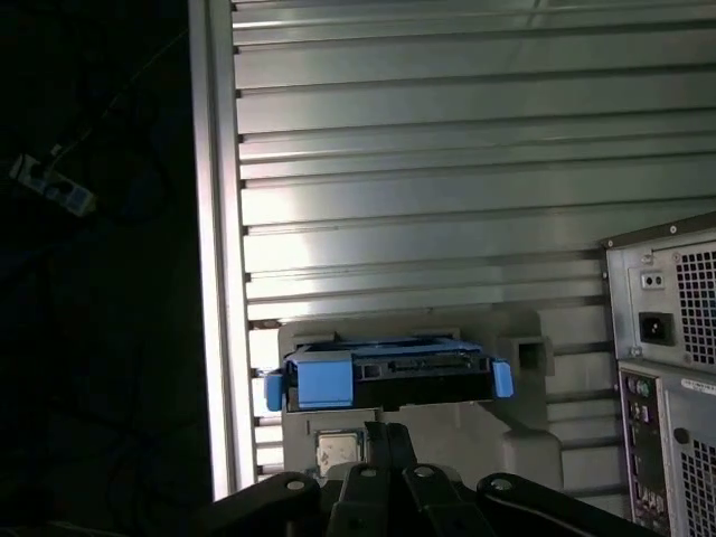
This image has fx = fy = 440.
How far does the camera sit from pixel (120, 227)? ~118.7 cm
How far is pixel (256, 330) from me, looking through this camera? ~36.8 cm
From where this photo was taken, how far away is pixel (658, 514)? ~32.3 cm
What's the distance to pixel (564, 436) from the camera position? ~36.8 cm
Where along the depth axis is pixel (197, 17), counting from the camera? ~37.9 cm
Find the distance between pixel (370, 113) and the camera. ~38.1 cm
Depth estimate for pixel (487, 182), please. ~37.9 cm
